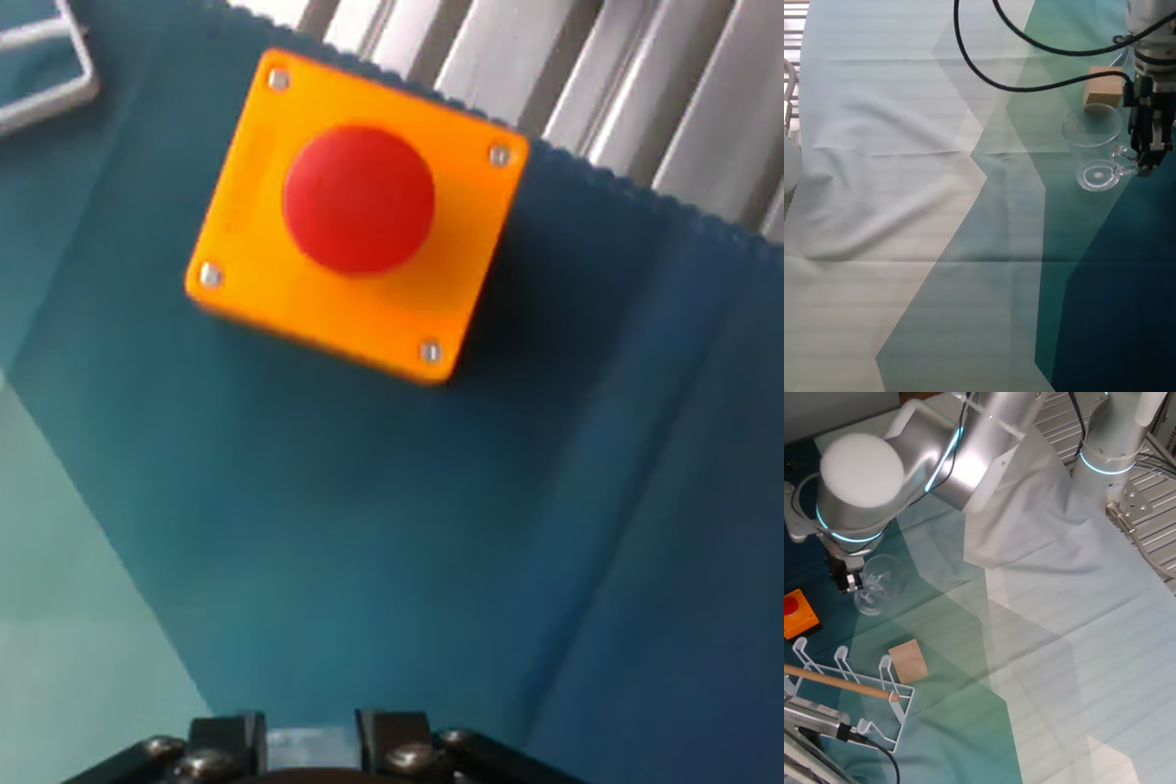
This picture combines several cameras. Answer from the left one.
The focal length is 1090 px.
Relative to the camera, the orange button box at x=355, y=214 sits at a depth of 27.8 cm.
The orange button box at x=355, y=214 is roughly 7.6 cm across.
